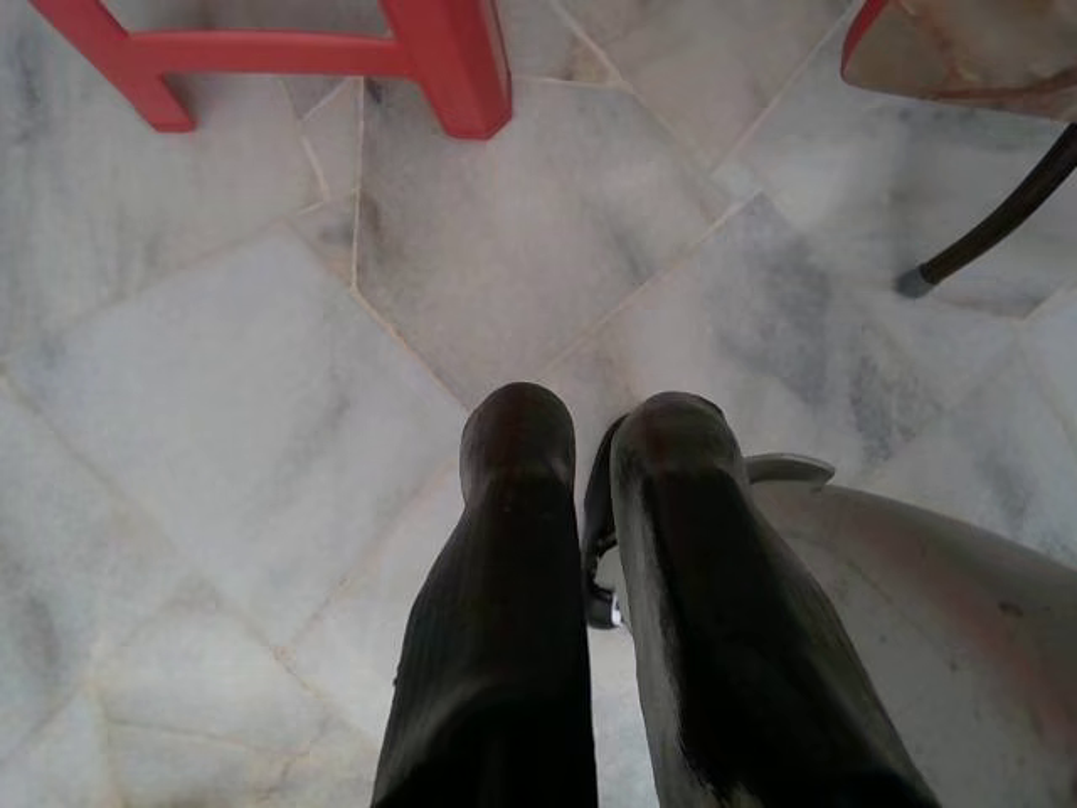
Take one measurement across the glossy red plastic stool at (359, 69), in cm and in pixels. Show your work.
Real size ≈ 31.6 cm
Edge pixels: (98, 69), (507, 69)
Apparent size = 507 − 98 = 409 px
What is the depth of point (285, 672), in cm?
64.1
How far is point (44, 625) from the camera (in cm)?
64.5
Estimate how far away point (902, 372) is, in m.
0.64
